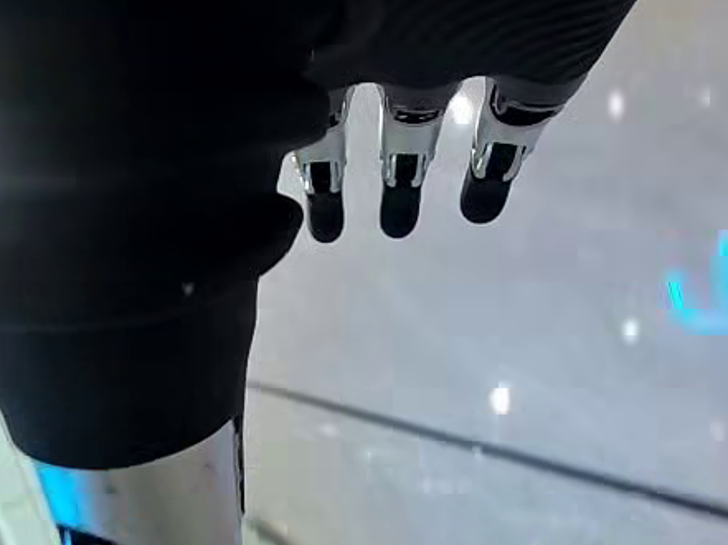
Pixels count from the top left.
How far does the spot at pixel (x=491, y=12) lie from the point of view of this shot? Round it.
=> ~7 centimetres
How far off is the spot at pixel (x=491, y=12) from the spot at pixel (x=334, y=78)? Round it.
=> ~2 centimetres
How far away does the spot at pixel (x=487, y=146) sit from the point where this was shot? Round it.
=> ~15 centimetres
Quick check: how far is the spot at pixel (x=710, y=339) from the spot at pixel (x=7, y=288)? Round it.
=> ~20 centimetres
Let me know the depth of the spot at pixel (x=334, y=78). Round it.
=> ~7 centimetres
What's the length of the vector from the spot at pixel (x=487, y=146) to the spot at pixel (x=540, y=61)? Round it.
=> ~6 centimetres
